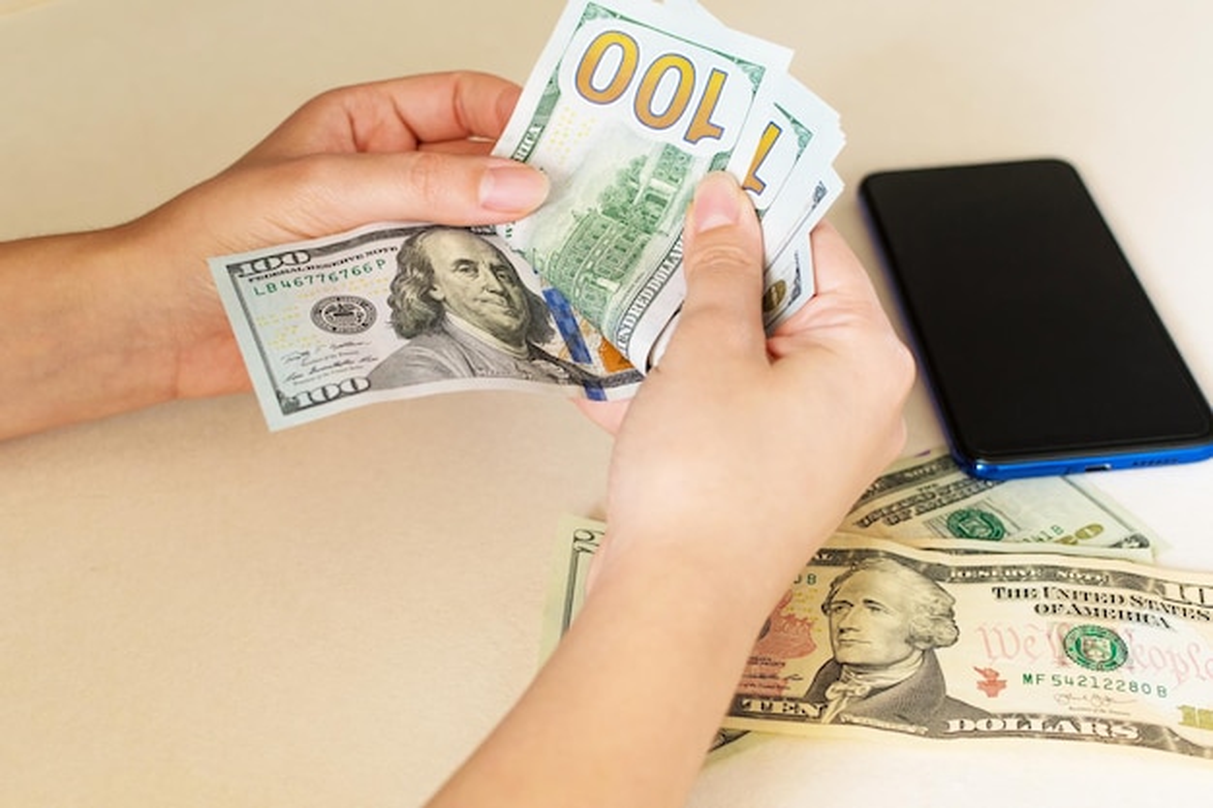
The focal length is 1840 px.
**Along the viewing direction, how far away is the us currency note @ x=400, y=324 (inches)? Answer in a sentence.**
From the viewpoint of this photo, the us currency note @ x=400, y=324 is 18.8 inches away.

